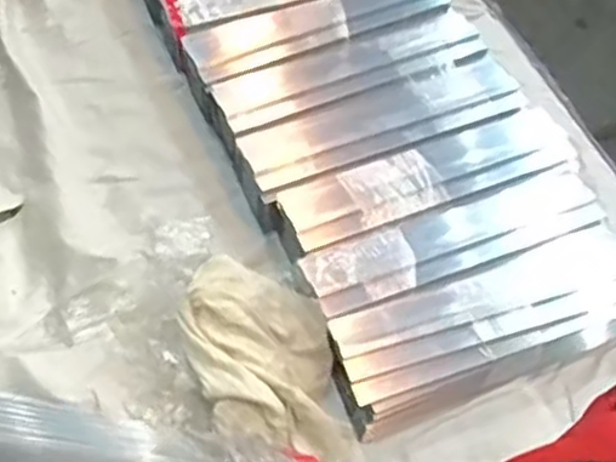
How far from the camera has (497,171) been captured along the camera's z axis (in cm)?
87.9

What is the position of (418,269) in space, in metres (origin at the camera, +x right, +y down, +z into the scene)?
(0.109, 0.038, 0.811)

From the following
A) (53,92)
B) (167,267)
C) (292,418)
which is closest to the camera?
(292,418)

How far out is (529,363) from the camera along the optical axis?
32.10 inches

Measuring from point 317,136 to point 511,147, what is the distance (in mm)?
210

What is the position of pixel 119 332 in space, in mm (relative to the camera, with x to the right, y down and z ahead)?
(-178, 96, 799)

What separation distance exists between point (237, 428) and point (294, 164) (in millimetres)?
282

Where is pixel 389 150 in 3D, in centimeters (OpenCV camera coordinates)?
(8.7, -8.5, 88.3)

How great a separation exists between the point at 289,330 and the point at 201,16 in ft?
1.29

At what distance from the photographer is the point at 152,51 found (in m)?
1.00

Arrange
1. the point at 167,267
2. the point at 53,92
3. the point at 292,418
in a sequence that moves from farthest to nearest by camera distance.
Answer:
the point at 53,92, the point at 167,267, the point at 292,418

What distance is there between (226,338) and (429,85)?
38.7 centimetres

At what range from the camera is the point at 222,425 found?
739mm

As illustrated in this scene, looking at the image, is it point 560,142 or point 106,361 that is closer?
point 106,361

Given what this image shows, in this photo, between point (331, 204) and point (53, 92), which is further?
point (53, 92)

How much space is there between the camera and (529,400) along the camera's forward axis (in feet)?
2.65

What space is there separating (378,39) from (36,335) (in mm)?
498

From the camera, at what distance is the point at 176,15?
3.200 ft

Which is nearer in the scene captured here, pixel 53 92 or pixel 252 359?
pixel 252 359

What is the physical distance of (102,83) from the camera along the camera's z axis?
3.202 ft

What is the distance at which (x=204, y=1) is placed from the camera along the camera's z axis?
97.9 cm

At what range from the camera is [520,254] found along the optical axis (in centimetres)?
82.3

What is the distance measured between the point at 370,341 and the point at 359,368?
28mm
